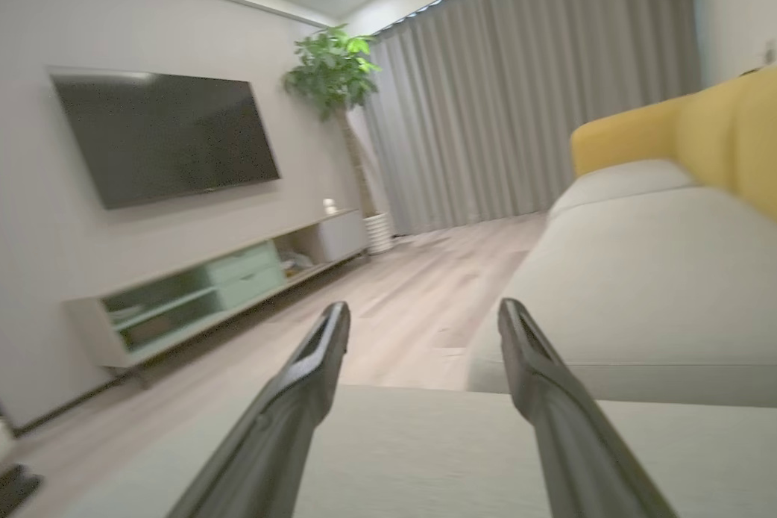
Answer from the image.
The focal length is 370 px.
Camera distance of the potted plant at (332, 66)?
(a) 6 ft (b) 10 ft

b

narrower than 4 ft, the wall television at (165, 134)?
(a) No (b) Yes

b

What is the length of the wall television at (165, 134) at its widest or tallest, whichever is longer?
(a) 4 ft (b) 5 ft

a

Give me the depth of the low media cabinet at (224, 289).
(a) 2 ft (b) 7 ft (c) 4 ft (d) 1 ft

b

